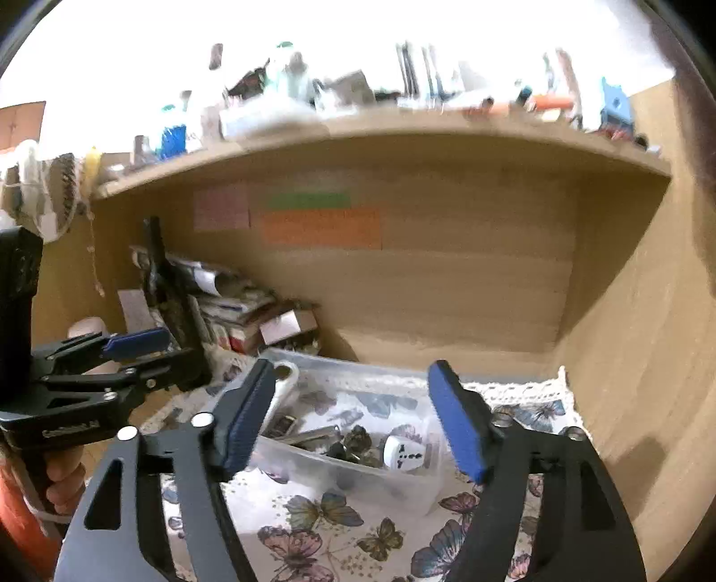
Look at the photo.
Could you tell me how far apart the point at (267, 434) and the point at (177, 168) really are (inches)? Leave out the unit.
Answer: 12.8
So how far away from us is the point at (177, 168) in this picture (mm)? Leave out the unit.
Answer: 225
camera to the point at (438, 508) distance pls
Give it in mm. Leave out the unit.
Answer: 209
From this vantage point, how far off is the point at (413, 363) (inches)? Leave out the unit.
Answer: 18.5
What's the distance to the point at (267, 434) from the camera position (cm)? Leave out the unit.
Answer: 30.5
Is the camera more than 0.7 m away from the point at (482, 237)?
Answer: No
